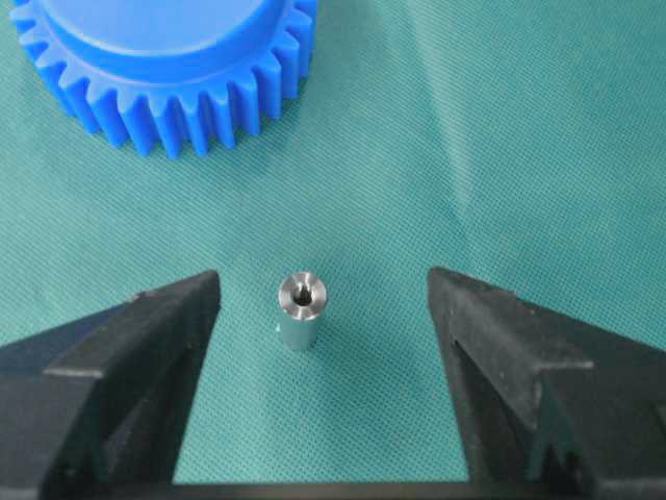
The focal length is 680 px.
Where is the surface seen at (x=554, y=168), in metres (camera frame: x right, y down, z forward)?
(0.071, -0.029, 0.214)

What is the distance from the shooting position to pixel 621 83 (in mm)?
224

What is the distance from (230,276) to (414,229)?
0.057m

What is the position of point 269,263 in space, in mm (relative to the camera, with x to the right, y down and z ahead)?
(-17, 1, 197)

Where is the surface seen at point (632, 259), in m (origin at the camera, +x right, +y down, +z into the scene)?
(0.091, 0.000, 0.204)

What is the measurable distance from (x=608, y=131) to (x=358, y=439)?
0.127m

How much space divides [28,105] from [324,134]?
0.300ft

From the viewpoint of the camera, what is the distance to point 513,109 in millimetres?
220

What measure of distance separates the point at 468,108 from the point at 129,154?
0.108 m

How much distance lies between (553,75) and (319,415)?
135 millimetres

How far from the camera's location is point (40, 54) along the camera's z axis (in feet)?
0.573

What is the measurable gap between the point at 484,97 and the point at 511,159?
0.023 m

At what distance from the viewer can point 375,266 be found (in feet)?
0.654

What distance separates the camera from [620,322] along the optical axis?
19.7 centimetres

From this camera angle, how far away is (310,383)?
0.614 ft

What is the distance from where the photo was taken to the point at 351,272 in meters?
0.198

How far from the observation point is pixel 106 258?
195mm

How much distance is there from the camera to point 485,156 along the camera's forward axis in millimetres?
214
